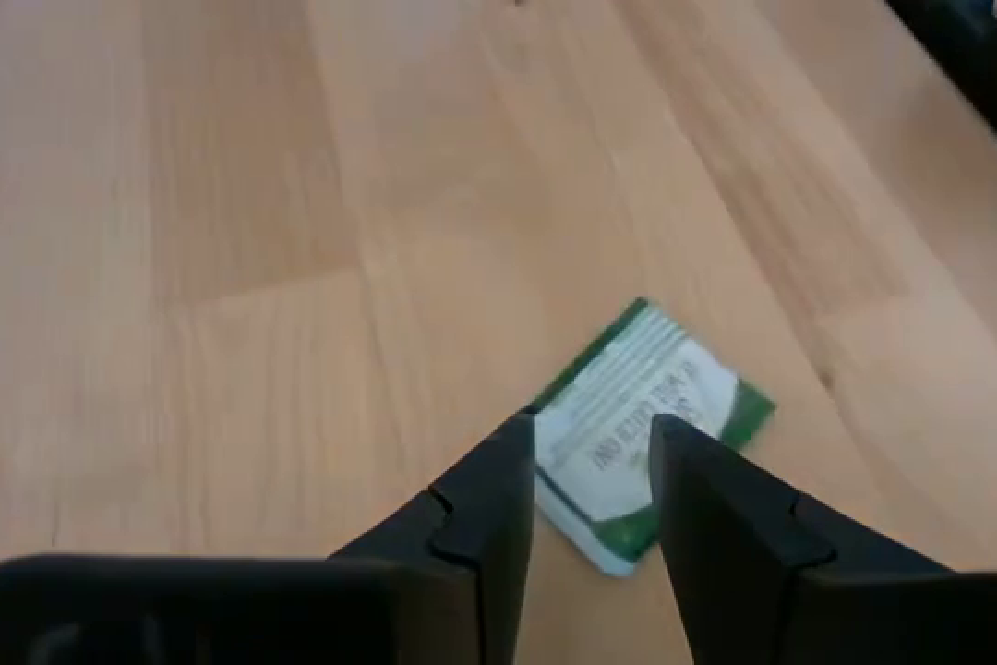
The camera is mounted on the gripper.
- What about the green-and-white Stevia sachet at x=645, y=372, within 1.7 centimeters of the jaw tips?
- no
